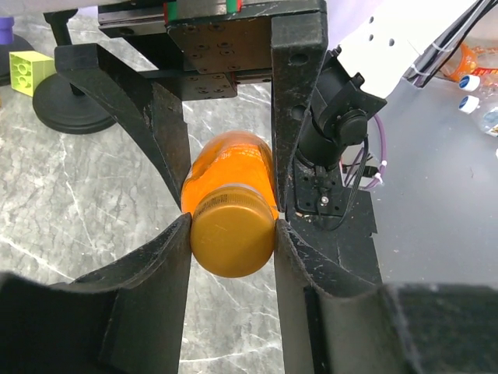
Tell me how wide the bottle at 227,191 is. (in inches) Digits only.

2.0

which is nearer, the bottle at 227,191 or the white cap at 468,105

bottle

